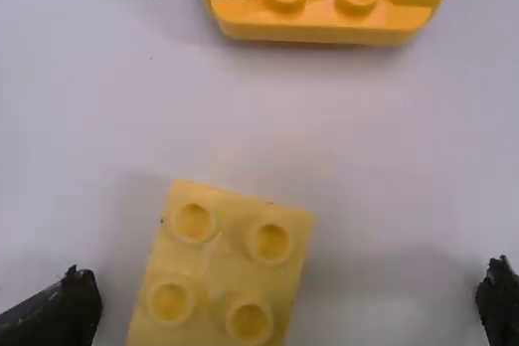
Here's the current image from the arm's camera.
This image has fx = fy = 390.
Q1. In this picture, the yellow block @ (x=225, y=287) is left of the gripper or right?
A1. left

